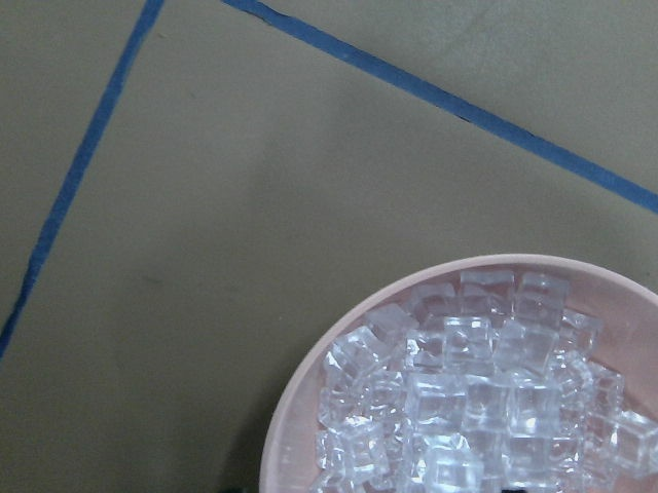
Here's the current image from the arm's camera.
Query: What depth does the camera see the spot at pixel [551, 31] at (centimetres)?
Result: ~27.2 cm.
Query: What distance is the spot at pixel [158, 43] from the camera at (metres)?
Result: ~0.279 m.
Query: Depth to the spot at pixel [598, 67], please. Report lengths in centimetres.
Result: ~27.3 cm.
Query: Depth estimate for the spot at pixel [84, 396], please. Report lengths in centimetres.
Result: ~29.8 cm.
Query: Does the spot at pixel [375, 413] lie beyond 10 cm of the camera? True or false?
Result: True.
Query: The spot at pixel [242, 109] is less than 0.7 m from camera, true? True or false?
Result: True.
